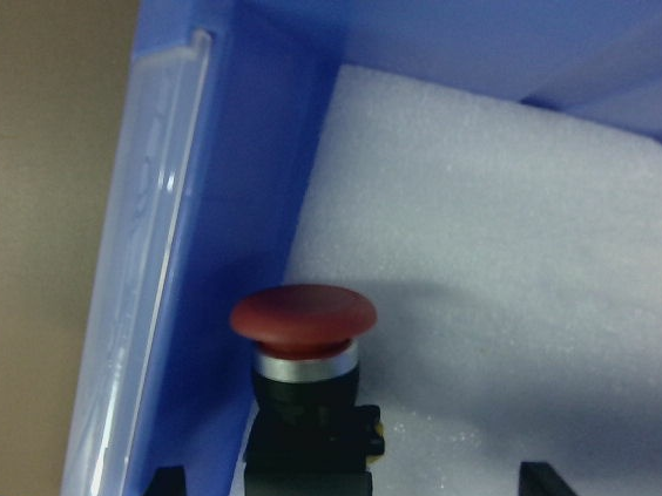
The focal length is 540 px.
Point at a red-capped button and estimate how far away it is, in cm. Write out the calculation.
Position in the image: (309, 321)
Opposite edges: (230, 321), (375, 321)
Apparent size = 375 - 230 = 145 px
Real size ~ 3.7 cm
Depth = focal length * real size / apparent size = 540 * 3.7 / 145 = 13.8 cm
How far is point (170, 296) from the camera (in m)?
0.133
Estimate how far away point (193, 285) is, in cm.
13.7
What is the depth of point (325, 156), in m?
0.164
